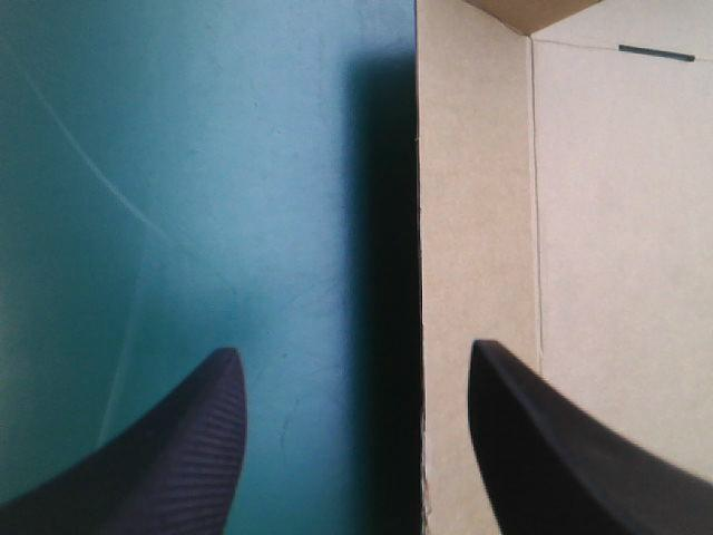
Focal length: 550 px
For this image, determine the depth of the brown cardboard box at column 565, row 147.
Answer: 29.9 cm
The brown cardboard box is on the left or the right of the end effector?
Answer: right
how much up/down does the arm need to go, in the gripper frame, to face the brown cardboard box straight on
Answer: up 1.3 cm
